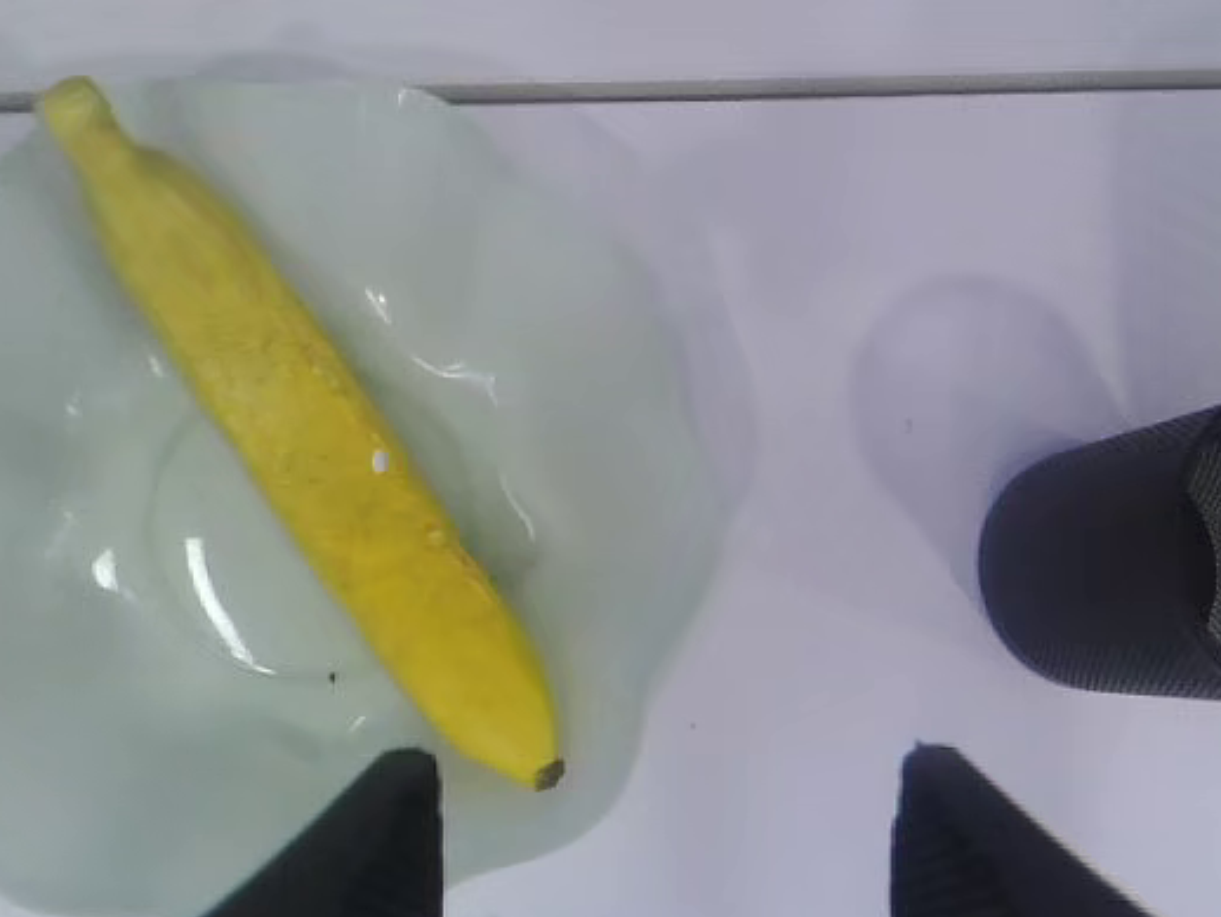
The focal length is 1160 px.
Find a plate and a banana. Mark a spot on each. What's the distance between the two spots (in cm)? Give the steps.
Plate: at (137, 694), depth: about 32.8 cm
Banana: at (326, 460), depth: about 31.0 cm
Difference across the image: about 8.7 cm
Depth difference = 32.8 - 31.0 = 1.8 cm
Total distance = sqrt(difference across the image^2 + depth difference^2) = sqrt(8.7^2 + 1.8^2) = 8.9 cm
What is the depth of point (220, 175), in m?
0.30
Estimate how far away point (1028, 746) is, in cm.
37.0
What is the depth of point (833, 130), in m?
0.38
